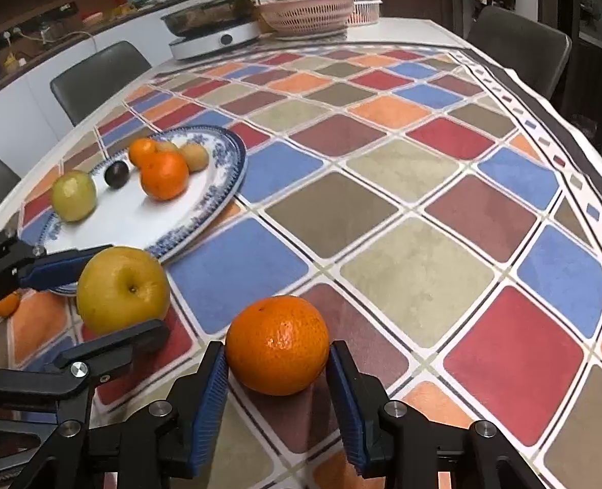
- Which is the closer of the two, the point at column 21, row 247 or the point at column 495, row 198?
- The point at column 21, row 247.
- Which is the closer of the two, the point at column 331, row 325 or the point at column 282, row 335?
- The point at column 282, row 335.
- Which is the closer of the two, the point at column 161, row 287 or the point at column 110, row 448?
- The point at column 110, row 448.
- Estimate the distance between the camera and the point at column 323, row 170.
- 23.8 cm.
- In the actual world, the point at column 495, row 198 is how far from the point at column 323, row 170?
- 13.3 cm.
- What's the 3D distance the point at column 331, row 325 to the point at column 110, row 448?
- 11.4 cm.
